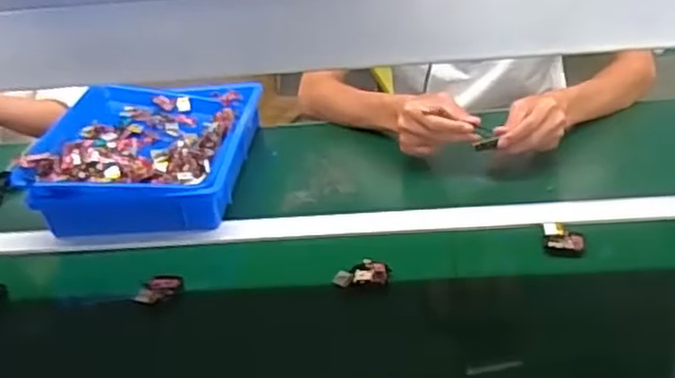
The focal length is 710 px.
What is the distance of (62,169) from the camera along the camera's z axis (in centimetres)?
86.6

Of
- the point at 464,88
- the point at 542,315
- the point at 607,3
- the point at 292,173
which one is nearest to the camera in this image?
the point at 607,3

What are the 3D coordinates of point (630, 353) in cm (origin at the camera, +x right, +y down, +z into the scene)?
(41.5, 23.3, 97.9)

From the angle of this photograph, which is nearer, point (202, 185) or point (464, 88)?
point (202, 185)

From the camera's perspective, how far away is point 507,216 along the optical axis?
83.5 centimetres

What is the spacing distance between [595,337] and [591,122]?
321mm

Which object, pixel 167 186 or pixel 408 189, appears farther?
pixel 408 189

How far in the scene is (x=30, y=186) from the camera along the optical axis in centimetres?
85.0

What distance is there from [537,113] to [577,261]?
0.207 m

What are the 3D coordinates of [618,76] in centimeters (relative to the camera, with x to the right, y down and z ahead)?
(41.4, -16.5, 103.6)

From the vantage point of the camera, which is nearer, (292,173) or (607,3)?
(607,3)

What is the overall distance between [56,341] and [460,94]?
2.472 feet

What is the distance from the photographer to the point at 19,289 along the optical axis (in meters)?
1.111

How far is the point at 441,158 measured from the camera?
1008mm

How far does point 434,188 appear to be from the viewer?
99.7 centimetres

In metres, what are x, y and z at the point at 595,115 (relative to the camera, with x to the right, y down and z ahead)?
(0.379, -0.107, 1.028)

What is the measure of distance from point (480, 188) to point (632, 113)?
256 mm

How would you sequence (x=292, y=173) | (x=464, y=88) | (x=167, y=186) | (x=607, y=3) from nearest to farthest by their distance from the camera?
1. (x=607, y=3)
2. (x=167, y=186)
3. (x=292, y=173)
4. (x=464, y=88)

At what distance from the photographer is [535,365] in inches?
42.31

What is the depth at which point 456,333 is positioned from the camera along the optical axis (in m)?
1.176

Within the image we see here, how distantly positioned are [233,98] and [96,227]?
320 millimetres

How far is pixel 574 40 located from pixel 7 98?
1.040 metres

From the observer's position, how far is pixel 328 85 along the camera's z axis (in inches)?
43.51
